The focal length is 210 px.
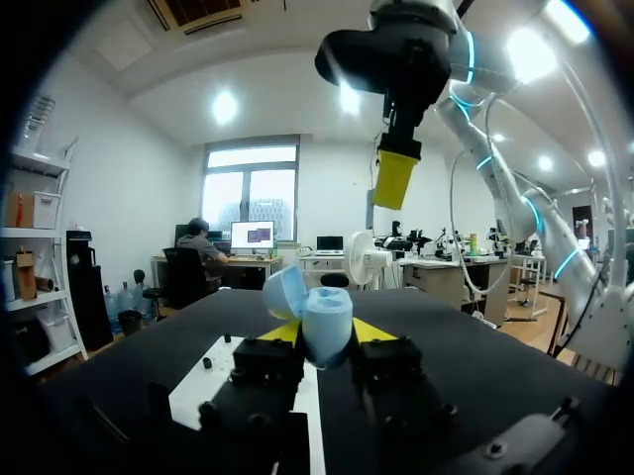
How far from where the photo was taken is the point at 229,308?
458 mm

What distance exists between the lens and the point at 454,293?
4.437 ft

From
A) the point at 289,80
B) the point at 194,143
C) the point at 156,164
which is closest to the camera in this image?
the point at 289,80

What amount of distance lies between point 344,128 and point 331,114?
1.171 feet

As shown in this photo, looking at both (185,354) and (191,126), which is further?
(191,126)

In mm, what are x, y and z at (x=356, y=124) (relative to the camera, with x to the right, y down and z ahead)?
(395, -1558, 2432)

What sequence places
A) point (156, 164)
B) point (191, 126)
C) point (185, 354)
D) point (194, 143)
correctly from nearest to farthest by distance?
point (185, 354) → point (156, 164) → point (191, 126) → point (194, 143)

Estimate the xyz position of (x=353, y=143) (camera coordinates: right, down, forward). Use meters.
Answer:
(0.388, -1.417, 2.773)

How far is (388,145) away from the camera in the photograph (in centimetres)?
11.6

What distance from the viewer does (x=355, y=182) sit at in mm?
2759

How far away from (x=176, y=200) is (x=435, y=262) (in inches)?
126.03

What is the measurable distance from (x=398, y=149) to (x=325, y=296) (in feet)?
0.319

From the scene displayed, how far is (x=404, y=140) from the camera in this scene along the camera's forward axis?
113 mm

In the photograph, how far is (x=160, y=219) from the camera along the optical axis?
2.069 meters

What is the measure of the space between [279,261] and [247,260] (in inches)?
22.92

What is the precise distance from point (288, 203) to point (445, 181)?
2.348 metres

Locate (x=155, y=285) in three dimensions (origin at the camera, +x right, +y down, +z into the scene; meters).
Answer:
(-2.108, 0.540, 1.881)

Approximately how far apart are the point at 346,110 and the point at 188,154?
243.6 centimetres

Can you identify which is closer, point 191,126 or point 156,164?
point 156,164

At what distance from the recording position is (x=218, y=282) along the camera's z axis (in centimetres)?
174.1

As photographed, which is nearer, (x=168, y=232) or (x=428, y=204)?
(x=168, y=232)

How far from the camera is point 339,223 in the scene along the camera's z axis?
274.8 cm

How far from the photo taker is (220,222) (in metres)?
2.817
